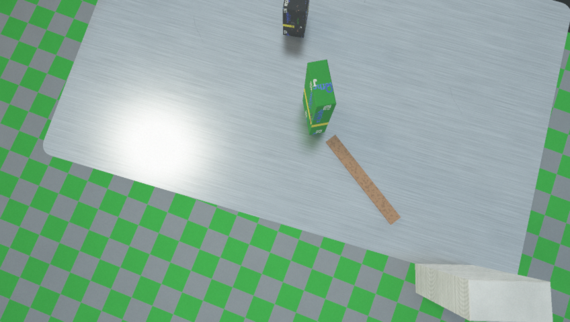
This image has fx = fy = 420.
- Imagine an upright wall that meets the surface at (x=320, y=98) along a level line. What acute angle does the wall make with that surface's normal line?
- 0 degrees
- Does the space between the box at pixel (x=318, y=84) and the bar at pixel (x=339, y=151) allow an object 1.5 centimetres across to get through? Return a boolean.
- false
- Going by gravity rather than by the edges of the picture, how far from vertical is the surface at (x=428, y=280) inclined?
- 0 degrees
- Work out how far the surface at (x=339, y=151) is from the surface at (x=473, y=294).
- 23.1 centimetres
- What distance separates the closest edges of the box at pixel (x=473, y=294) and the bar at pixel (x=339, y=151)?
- 5.4 centimetres
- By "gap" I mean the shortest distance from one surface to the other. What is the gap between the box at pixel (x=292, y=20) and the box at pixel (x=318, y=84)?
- 8.3 centimetres
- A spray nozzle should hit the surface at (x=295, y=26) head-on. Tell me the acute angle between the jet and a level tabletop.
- 0 degrees
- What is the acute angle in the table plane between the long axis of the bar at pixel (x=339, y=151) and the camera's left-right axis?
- 53 degrees
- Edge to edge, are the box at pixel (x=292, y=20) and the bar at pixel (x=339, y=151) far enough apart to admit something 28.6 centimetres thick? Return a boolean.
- false
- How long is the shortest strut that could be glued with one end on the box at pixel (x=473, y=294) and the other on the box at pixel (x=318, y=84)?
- 19.4 centimetres
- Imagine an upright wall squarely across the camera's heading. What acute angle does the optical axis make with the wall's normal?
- 81 degrees
